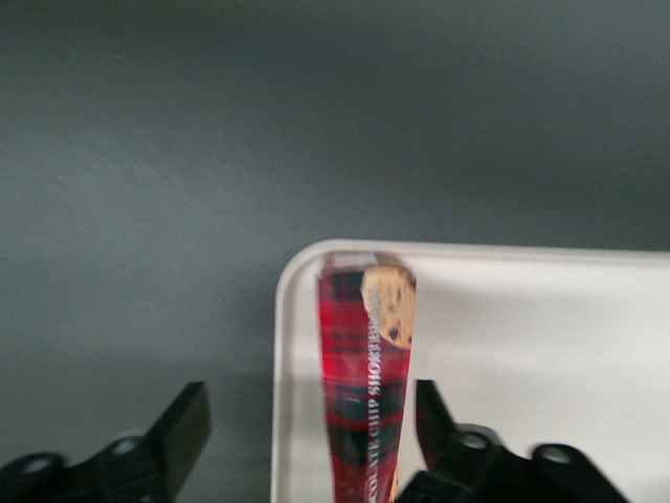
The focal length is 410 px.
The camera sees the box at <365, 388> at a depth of 15.6cm.
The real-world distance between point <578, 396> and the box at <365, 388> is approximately 18.0cm.
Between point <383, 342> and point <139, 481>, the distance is 9.2cm.
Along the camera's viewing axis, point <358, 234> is 24.3cm out.
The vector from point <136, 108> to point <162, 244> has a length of 7.9cm.
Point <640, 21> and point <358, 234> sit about 21.7cm from each other.
